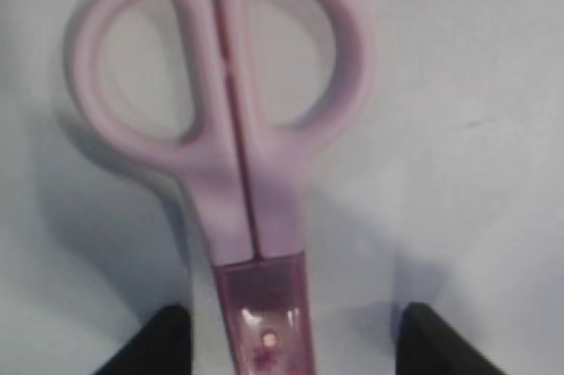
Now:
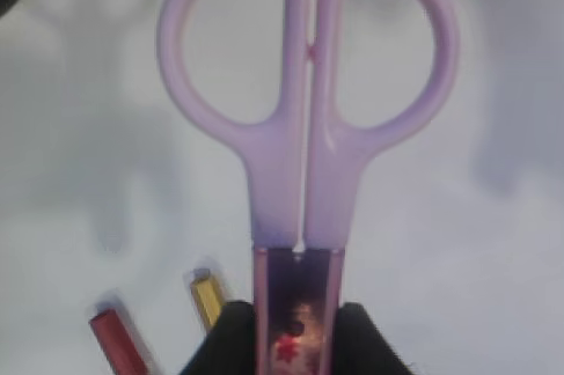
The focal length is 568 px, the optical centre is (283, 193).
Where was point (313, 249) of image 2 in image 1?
moved
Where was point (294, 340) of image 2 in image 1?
moved
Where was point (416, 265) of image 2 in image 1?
out of view
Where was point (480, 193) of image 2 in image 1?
out of view
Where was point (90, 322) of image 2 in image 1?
out of view
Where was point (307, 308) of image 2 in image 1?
moved
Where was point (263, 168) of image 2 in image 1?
moved
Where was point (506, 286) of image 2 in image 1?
out of view
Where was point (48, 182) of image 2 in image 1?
out of view
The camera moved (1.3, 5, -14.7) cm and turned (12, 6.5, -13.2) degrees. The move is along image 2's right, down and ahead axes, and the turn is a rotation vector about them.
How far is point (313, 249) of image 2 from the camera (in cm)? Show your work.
Same point in image 1: it moved, so can't triangulate
Depth ≈ 11.0 cm
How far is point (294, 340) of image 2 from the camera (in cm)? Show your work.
Same point in image 1: it moved, so can't triangulate
Depth ≈ 11.3 cm
